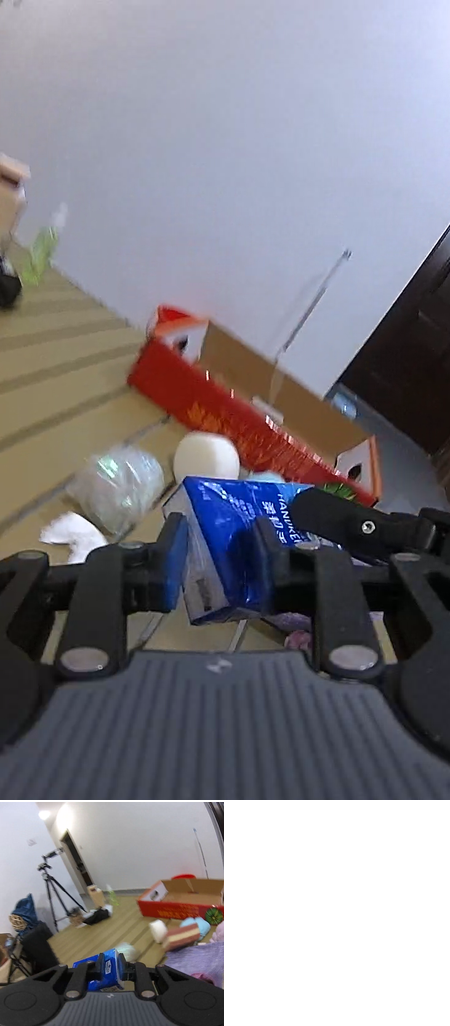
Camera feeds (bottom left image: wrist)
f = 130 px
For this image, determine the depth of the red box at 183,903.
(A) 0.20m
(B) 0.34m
(B) 0.34m
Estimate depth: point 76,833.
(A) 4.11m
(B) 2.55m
(B) 2.55m
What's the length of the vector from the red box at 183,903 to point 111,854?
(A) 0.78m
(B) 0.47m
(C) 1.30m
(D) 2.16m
(D) 2.16m
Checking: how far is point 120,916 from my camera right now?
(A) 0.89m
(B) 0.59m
(B) 0.59m
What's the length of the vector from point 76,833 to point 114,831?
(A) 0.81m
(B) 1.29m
(B) 1.29m
